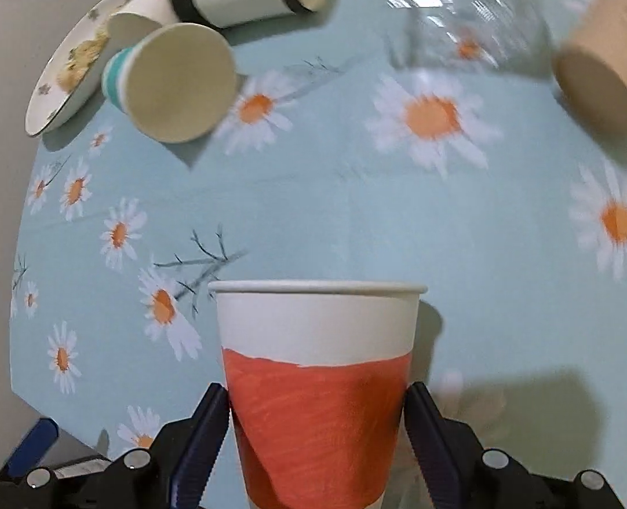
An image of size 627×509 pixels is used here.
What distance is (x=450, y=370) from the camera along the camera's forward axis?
0.451 ft

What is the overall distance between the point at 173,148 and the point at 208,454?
0.675ft

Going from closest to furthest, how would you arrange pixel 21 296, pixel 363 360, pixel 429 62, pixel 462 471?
pixel 462 471 < pixel 363 360 < pixel 429 62 < pixel 21 296

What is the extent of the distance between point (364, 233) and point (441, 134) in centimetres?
6.3

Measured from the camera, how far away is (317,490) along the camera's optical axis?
0.089 meters

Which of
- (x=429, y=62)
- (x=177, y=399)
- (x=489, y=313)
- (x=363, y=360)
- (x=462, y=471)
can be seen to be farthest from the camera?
(x=177, y=399)

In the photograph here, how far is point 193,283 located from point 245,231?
4.4cm

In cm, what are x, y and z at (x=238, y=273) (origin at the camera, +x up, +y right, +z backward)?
(-0.9, -4.0, -18.7)

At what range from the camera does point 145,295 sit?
214 mm

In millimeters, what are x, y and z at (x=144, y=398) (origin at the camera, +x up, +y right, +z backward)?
(-91, -112, -201)

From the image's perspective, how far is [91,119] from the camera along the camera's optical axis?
0.970 feet

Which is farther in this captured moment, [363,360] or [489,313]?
[489,313]

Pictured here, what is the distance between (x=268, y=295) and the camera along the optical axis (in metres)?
0.091

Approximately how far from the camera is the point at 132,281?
0.221 metres

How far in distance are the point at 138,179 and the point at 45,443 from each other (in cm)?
20.0

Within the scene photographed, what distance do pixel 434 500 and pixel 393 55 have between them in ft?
0.676

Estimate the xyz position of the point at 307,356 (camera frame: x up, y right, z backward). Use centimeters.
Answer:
(-2.6, -0.2, -8.9)

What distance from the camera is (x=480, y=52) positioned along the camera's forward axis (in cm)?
15.7

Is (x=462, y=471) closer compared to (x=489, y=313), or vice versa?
(x=462, y=471)

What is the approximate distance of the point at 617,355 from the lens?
10.8 cm

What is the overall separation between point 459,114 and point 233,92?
13.8 centimetres

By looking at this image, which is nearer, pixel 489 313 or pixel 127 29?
pixel 489 313

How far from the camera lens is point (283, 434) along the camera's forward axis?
9.1 centimetres
